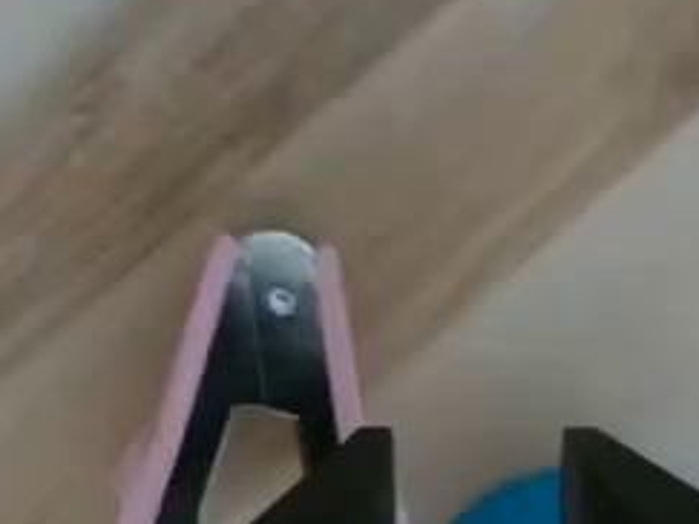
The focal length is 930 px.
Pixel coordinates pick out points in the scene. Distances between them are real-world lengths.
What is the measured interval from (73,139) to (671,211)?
0.104m

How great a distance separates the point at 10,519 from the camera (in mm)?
156

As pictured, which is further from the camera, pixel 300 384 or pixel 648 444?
pixel 648 444

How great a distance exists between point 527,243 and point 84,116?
0.076 meters

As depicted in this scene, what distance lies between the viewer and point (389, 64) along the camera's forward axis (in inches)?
5.94

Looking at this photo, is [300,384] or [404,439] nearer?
[300,384]

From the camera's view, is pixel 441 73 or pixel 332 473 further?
pixel 441 73

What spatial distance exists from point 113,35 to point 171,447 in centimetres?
6.2

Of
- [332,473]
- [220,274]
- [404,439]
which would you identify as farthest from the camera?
[404,439]

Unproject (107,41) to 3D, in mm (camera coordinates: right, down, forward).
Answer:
(-36, -33, 142)

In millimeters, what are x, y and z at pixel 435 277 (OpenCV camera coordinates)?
(15, 3, 162)

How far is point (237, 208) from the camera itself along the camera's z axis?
0.152 metres

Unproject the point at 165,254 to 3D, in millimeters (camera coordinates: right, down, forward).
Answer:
(-29, -1, 151)

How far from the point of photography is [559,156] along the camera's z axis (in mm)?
161

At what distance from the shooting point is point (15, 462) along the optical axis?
0.506ft

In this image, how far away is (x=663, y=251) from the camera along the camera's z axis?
6.67 inches

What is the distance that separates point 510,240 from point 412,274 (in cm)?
1.8

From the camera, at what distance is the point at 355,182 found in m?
0.155

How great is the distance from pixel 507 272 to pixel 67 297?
7.4 centimetres

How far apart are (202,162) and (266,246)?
0.055 ft

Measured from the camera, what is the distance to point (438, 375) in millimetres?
166

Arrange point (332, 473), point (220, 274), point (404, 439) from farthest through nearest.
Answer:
1. point (404, 439)
2. point (220, 274)
3. point (332, 473)

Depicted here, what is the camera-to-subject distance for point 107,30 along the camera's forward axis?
5.57 inches
